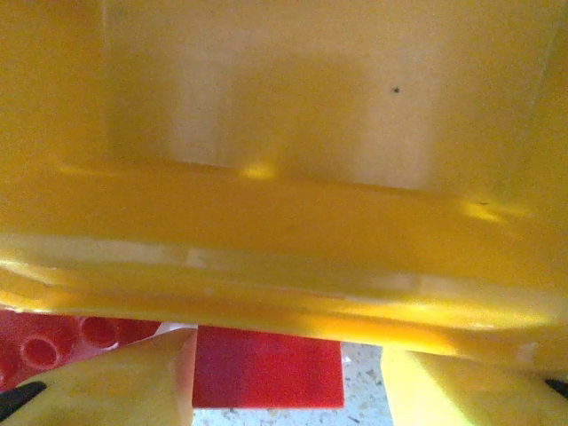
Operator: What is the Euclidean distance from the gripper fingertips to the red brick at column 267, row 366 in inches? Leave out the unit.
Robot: 0.4
